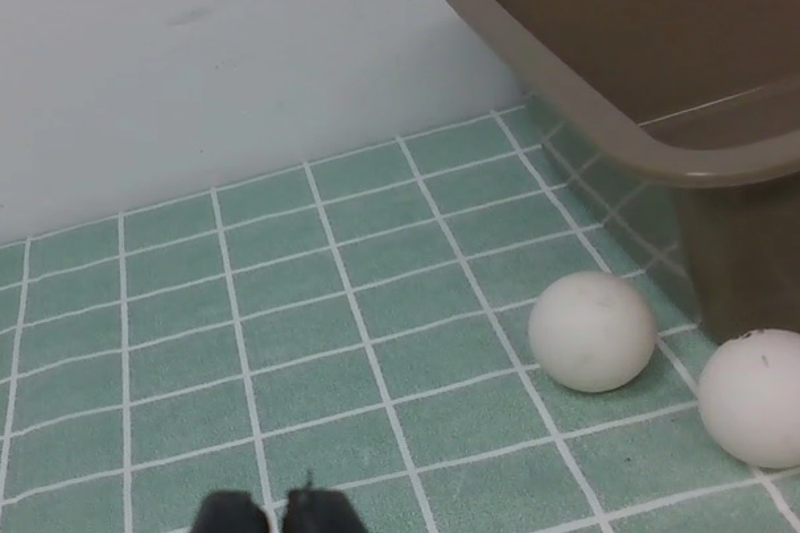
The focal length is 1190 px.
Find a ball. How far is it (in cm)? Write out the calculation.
Position in the image: (592, 330)
Endpoints: (547, 287), (636, 376)
Span in the image = sqrt((636 - 547)^2 + (376 - 287)^2) = 126 px
Real span: about 4.0 cm
Distance from the camera = focal length * real span / span in the image = 1190 * 4.0 / 126 = 37.8 cm
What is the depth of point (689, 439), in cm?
37.0
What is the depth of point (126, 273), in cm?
54.3
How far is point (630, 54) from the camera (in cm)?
52.9
